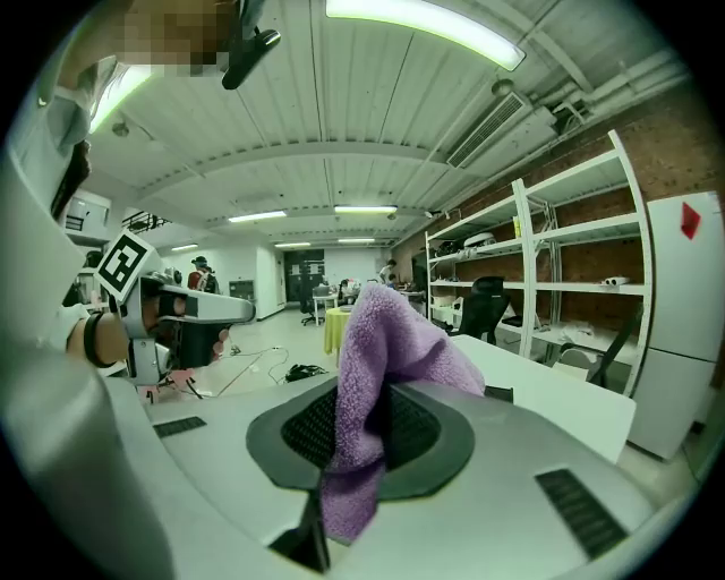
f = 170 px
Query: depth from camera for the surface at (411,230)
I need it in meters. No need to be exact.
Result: 5.10 m
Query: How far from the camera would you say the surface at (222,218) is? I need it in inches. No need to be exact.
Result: 138 in
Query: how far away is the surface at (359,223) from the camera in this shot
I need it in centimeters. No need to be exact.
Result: 500 cm
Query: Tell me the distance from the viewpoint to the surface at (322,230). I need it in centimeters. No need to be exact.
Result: 539 cm
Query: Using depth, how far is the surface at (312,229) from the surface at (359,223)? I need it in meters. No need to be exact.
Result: 1.57 m
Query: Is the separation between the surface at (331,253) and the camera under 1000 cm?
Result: Yes
